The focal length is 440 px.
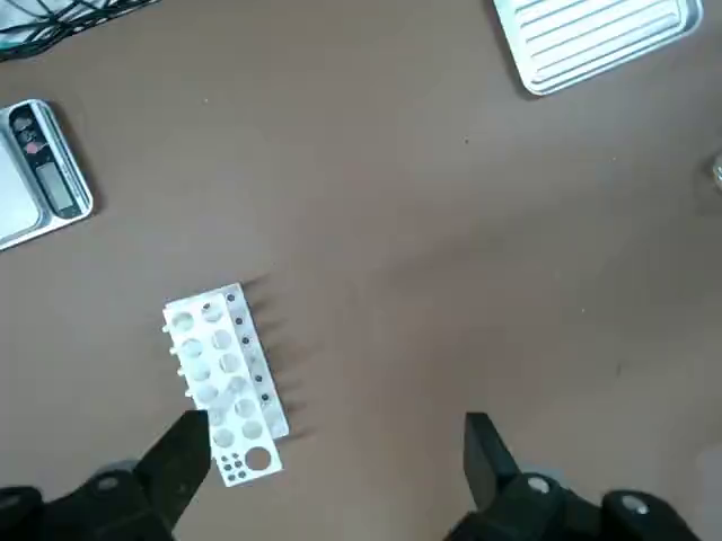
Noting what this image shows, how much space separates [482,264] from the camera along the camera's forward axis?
1.968ft

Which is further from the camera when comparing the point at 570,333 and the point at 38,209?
the point at 570,333

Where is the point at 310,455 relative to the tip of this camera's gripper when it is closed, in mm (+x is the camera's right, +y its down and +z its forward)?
(-65, 202, 459)

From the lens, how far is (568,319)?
0.619 metres

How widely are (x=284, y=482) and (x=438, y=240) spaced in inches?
15.85

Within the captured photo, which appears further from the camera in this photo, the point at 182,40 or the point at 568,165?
the point at 568,165

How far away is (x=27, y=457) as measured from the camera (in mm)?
584

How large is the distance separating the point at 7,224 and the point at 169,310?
9.23 inches

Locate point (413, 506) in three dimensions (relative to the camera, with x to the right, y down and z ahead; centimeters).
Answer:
(7.4, 33.7, 63.7)

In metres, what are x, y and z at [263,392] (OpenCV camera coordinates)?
(-0.135, 0.158, 0.594)

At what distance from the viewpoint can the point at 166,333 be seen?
0.578 meters

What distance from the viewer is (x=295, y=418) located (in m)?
0.607

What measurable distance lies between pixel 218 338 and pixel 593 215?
0.519 metres

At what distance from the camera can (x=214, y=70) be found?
21.41 inches

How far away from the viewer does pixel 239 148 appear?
1.830 feet

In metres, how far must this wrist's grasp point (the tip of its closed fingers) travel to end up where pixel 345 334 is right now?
0.443

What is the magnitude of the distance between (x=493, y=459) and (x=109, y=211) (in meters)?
0.585

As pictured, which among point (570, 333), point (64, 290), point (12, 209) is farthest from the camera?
point (570, 333)

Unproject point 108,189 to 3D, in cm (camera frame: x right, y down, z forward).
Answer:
(-32.2, -11.0, 55.1)

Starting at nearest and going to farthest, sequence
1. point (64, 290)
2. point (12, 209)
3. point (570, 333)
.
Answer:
point (12, 209), point (64, 290), point (570, 333)

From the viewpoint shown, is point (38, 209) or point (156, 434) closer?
point (38, 209)

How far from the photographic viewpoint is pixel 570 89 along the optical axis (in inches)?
22.81

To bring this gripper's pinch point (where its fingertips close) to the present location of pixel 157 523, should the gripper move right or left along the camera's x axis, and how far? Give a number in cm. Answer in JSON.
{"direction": "left", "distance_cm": 3.1}

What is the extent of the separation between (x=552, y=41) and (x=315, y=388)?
0.559 metres

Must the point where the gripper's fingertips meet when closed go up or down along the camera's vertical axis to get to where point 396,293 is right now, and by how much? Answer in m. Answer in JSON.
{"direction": "up", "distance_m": 0.028}

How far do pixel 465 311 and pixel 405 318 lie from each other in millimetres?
84

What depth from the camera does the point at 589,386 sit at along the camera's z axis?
634mm
